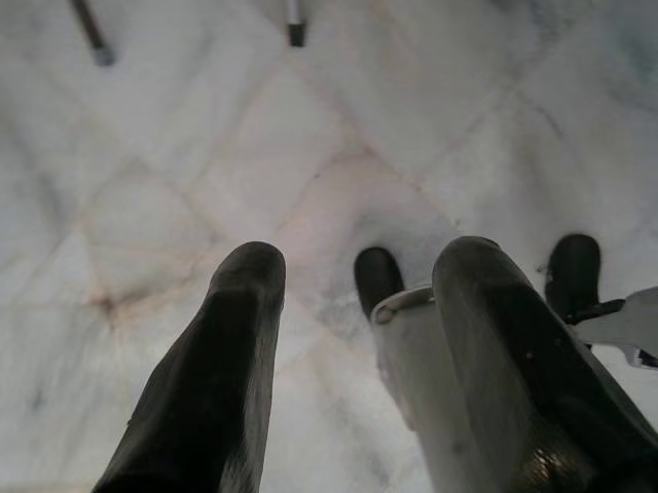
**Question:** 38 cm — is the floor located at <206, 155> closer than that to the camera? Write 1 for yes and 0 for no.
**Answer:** 0

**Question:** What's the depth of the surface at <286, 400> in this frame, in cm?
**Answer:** around 64.4 cm

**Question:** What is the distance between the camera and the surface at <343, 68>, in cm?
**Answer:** around 59.2 cm

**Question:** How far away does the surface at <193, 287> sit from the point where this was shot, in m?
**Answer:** around 0.639 m

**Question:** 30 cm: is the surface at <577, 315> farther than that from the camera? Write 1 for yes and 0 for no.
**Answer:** 1

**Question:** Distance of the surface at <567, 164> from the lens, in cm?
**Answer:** around 58.9 cm

